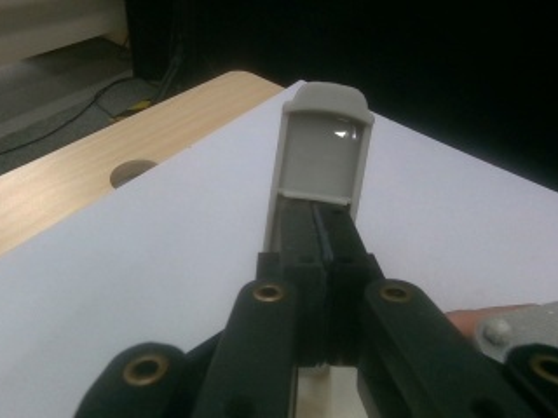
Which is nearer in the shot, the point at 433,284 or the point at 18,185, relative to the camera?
the point at 433,284

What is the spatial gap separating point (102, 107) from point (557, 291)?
1615mm

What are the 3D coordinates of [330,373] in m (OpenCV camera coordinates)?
(0.031, 0.098, 0.226)

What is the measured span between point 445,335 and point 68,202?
1.092 feet

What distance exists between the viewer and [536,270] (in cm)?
31.0

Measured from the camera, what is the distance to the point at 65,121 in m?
1.43

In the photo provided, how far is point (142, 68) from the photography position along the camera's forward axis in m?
1.48

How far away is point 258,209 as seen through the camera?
12.38 inches

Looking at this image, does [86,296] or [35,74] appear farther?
[35,74]

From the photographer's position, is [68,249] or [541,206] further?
[541,206]

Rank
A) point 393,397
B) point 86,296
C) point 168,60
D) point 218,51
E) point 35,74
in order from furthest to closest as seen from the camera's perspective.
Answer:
point 35,74 > point 168,60 > point 218,51 > point 86,296 > point 393,397

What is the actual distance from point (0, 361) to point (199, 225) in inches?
5.79

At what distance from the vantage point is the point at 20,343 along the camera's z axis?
0.21 metres

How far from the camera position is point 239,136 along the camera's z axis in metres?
0.39

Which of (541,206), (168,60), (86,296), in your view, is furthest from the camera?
(168,60)

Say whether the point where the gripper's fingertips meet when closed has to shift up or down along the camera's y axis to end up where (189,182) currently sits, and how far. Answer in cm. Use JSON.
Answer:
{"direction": "up", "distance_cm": 3.0}

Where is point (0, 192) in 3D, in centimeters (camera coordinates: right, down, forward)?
(-23.8, -1.4, 31.6)

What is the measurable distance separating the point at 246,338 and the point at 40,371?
202 mm

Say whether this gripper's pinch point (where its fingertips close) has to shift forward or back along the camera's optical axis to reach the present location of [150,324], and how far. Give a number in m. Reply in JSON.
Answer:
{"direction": "forward", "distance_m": 0.119}

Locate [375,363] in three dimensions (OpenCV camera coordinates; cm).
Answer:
(1.8, 2.9, 7.0)

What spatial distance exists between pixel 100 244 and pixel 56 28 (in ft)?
4.64

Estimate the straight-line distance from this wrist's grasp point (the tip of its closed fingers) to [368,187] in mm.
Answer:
256

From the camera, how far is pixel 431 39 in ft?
2.05

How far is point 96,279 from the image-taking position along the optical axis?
248mm

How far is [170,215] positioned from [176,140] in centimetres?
13.3

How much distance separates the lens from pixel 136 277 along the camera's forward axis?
25.3 centimetres

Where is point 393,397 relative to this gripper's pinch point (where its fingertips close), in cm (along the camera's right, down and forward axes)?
(1.1, 2.6, -4.8)
